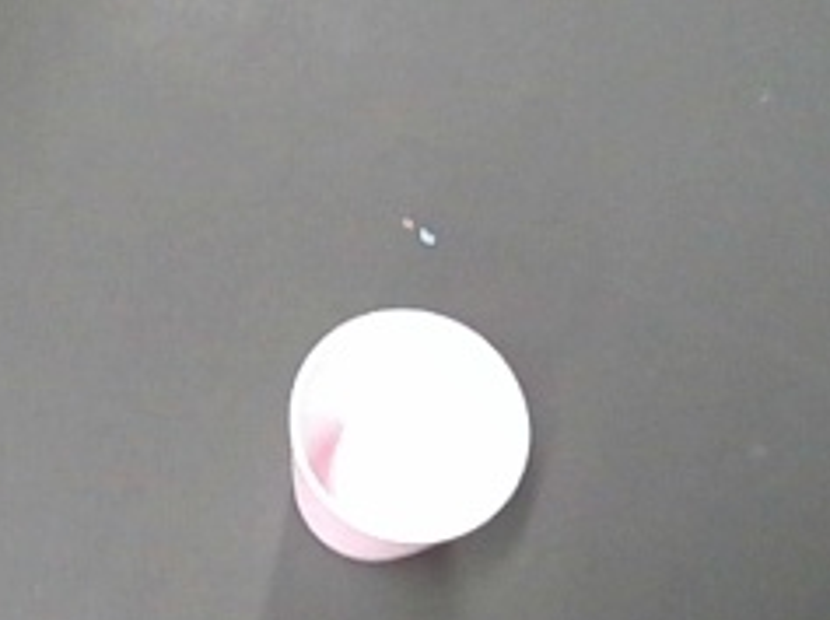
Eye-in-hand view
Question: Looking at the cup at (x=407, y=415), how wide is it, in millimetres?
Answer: around 75 millimetres

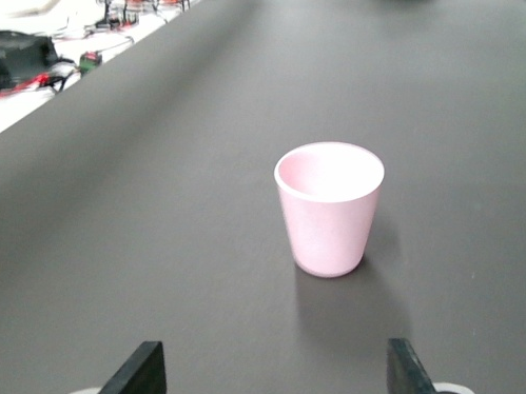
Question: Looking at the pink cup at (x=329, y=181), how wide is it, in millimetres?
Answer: around 64 millimetres

